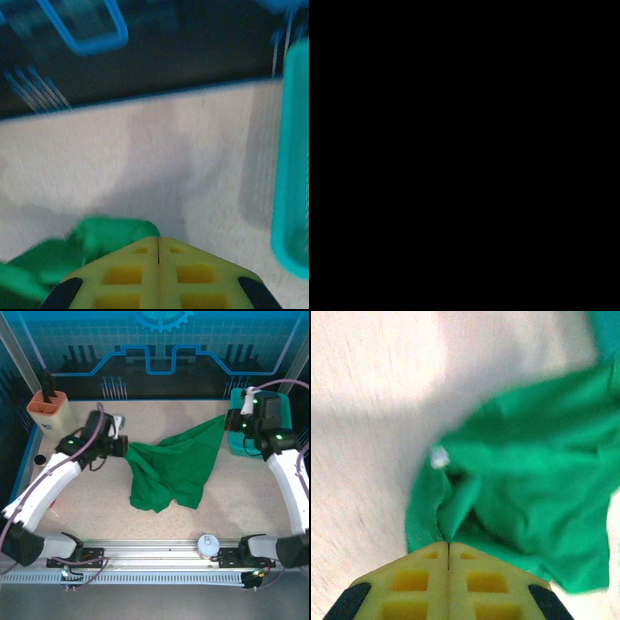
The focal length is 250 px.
### Find the distance between the spot at x=330, y=387 and the camera. Answer in cm.
32.6 centimetres.

### Report the depth value at the spot at x=554, y=341. Answer in cm.
48.3 centimetres.

### Give me the depth of the spot at x=333, y=570. Answer in cm.
27.6 centimetres.

### So how far is the spot at x=578, y=543 from the spot at x=333, y=570? Answer in cm.
32.0 centimetres.

### Looking at this photo, what's the depth of the spot at x=407, y=391? Answer in cm.
36.1 centimetres.

